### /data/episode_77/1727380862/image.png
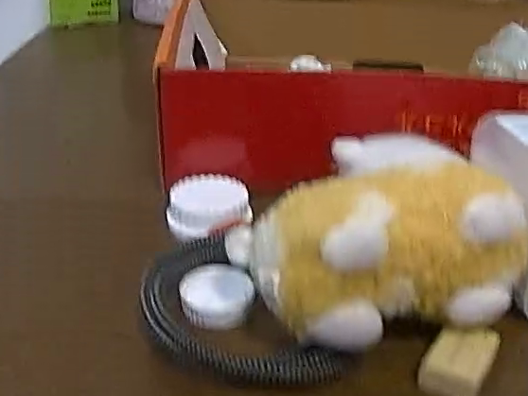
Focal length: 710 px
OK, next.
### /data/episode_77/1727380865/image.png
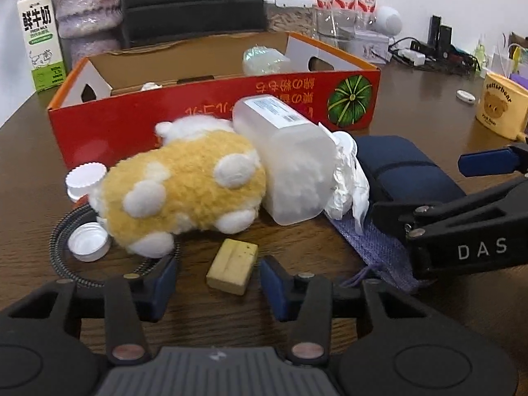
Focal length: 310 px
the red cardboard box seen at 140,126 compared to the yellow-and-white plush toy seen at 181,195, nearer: The yellow-and-white plush toy
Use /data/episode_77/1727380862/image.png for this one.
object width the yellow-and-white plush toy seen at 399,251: 9 centimeters
